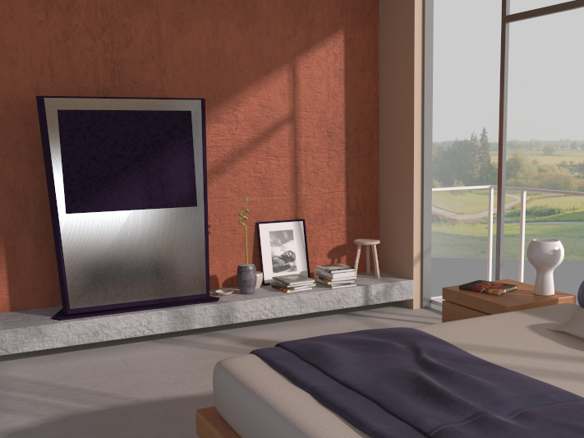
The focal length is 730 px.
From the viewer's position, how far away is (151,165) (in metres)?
5.57

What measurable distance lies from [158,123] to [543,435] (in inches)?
159

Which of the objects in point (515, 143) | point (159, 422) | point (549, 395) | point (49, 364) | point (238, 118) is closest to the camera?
point (549, 395)

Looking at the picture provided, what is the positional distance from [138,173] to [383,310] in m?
2.47

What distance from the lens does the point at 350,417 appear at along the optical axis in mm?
2497

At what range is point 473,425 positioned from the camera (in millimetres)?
2344

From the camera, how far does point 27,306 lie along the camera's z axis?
224 inches

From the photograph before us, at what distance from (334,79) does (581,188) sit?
17.5 metres

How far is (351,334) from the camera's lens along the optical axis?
3537mm

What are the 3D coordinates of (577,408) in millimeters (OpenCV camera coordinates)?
(1010, 669, 2491)

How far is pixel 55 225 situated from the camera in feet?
17.5

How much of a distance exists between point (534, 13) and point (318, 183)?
240cm

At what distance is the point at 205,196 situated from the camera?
5768 mm

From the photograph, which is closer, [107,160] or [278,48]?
[107,160]

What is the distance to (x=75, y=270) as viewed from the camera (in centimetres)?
536

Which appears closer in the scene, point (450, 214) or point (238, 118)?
point (238, 118)

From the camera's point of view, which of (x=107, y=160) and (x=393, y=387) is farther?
(x=107, y=160)

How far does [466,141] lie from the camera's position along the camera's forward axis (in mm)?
22619

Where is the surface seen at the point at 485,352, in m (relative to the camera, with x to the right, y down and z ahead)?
(0.88, 0.61, 3.24)

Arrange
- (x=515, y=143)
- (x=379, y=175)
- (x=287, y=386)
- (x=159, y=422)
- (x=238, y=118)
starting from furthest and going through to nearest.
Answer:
1. (x=515, y=143)
2. (x=379, y=175)
3. (x=238, y=118)
4. (x=159, y=422)
5. (x=287, y=386)

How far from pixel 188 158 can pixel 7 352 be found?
1893 mm

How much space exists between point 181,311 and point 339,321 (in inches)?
53.9

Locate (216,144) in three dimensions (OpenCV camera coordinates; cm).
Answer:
(-63, -62, 621)
